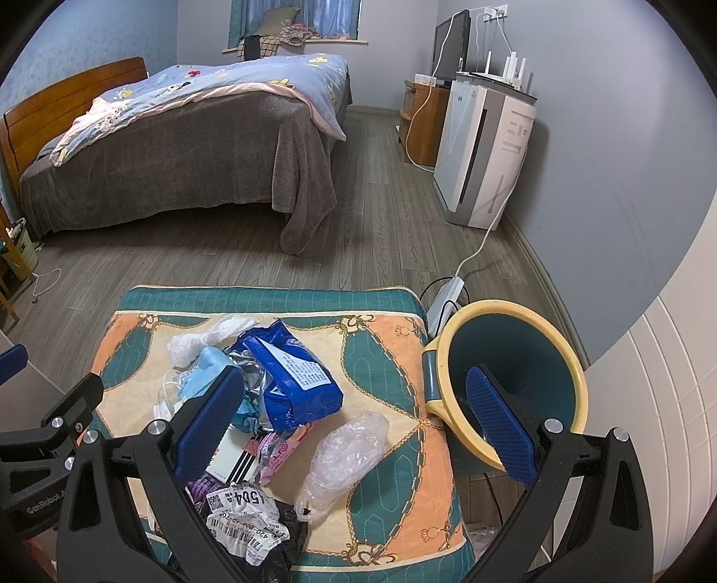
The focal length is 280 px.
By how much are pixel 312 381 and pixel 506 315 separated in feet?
1.027

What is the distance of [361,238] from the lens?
3.016ft

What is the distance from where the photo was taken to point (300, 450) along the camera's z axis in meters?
0.261

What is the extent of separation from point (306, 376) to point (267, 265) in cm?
60.2

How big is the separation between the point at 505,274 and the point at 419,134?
98.1cm

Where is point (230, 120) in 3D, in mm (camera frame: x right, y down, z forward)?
(-345, -483, 600)

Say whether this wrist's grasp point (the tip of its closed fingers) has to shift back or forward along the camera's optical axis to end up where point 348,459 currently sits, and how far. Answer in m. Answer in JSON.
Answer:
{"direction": "forward", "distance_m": 0.092}

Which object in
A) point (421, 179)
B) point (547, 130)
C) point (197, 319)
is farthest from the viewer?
point (421, 179)

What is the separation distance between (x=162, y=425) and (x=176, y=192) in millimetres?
943

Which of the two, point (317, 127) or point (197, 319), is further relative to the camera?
point (317, 127)

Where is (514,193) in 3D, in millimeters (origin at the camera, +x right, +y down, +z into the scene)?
(669, -419, 958)

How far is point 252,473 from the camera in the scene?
225mm

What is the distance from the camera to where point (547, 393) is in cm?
35.7

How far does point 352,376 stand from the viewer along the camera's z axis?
328 mm

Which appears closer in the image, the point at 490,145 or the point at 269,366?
the point at 269,366

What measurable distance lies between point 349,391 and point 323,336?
0.087 m

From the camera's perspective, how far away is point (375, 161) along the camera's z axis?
145.4 centimetres

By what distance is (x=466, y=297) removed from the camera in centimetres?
76.6

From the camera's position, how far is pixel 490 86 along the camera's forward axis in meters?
0.638

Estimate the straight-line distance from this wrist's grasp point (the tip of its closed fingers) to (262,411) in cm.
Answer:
15.8

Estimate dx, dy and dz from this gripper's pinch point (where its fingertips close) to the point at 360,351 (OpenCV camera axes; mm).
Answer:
(7, 38, 223)

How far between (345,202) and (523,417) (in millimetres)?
1105

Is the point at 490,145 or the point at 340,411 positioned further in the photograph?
the point at 490,145

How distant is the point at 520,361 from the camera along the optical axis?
1.356 feet

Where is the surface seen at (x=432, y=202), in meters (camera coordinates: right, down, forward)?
(0.352, -0.413, 1.161)

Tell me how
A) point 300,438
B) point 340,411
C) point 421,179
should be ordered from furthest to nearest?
point 421,179
point 340,411
point 300,438

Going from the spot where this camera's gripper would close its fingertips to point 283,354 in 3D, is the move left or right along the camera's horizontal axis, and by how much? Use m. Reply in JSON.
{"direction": "left", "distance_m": 0.076}
